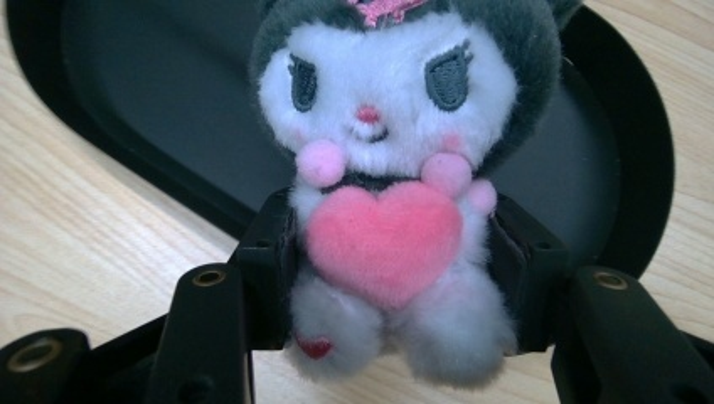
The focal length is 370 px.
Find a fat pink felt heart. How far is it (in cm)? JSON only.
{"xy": [383, 239], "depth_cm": 6.1}
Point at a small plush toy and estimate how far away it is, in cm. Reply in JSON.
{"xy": [404, 85], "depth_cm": 5.9}
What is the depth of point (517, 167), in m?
0.170
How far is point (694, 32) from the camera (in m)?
0.177
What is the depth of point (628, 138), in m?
0.160
